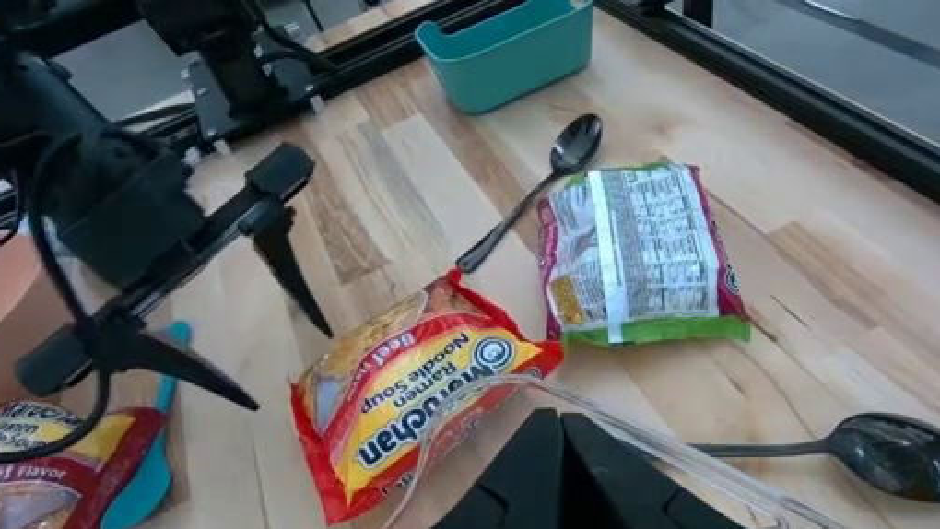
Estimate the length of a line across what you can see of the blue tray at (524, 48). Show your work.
Real size ≈ 14.2 cm
Edges: (435, 71), (590, 38)
Apparent size = √((590 - 435)² + (71 - 38)²) = 158 px
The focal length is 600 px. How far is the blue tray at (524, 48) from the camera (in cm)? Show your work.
Distance = focal length · real size / apparent size = 600 · 14.2 / 158 = 53.9 cm
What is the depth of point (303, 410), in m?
0.353
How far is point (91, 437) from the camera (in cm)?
35.9
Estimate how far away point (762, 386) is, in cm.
32.1
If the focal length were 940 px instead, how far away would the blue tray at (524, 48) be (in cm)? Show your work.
Distance = focal length · real size / apparent size = 940 · 14.2 / 158 = 84.5 cm
